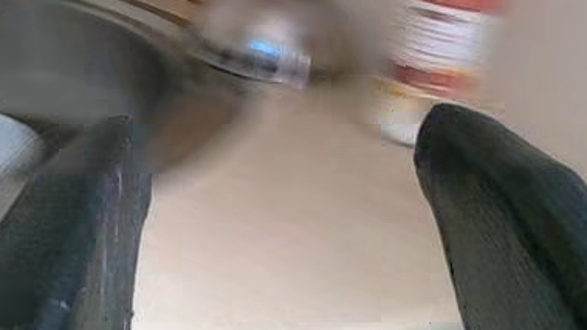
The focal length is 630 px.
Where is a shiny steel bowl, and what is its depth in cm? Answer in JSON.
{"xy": [265, 33], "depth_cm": 42.7}
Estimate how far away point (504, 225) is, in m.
0.072
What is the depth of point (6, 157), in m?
0.514
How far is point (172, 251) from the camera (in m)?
0.217
